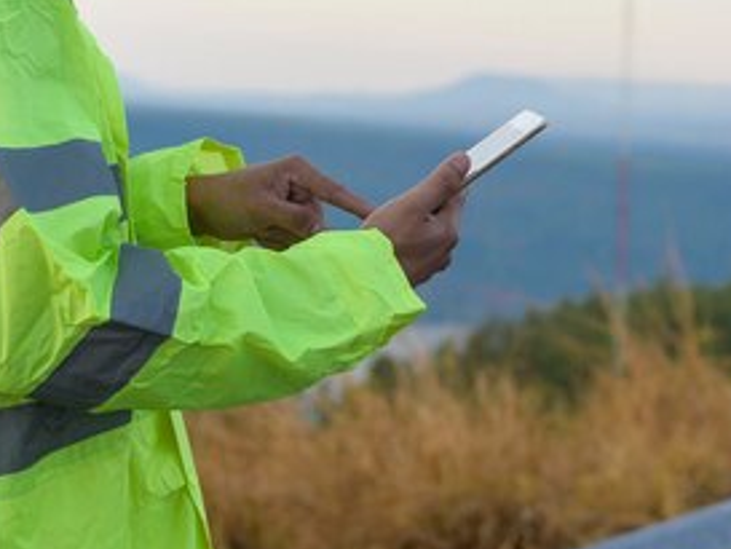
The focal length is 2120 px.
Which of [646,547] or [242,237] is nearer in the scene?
[242,237]

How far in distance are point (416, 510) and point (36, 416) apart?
12.6 ft

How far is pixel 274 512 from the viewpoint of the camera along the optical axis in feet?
19.5

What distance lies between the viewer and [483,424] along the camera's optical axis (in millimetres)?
6335

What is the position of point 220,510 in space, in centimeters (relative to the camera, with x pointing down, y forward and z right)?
(65, 594, -40)

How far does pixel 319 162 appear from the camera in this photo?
2549mm

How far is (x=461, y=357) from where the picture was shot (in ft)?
23.7

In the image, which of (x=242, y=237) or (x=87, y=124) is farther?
(x=242, y=237)

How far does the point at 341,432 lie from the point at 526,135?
13.1 feet

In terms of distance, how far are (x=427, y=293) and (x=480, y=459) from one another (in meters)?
3.61

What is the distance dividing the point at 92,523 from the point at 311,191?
545 mm

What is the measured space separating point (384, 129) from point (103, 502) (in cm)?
696

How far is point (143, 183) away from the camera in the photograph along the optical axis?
2556 millimetres

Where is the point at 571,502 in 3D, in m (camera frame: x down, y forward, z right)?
(0.66, 6.11, 0.59)

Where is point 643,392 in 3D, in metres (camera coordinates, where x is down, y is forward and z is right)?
(0.40, 7.16, 0.94)

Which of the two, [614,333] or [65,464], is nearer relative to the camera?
[65,464]

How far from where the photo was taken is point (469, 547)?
5.94 m

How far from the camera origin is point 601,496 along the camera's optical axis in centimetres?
617

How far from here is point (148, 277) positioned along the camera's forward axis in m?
2.01

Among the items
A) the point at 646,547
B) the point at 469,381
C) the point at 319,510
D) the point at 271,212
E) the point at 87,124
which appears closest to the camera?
the point at 87,124

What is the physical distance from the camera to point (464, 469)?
5.99 metres

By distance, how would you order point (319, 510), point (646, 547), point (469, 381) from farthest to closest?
point (469, 381) → point (319, 510) → point (646, 547)

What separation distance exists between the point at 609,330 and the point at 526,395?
116cm
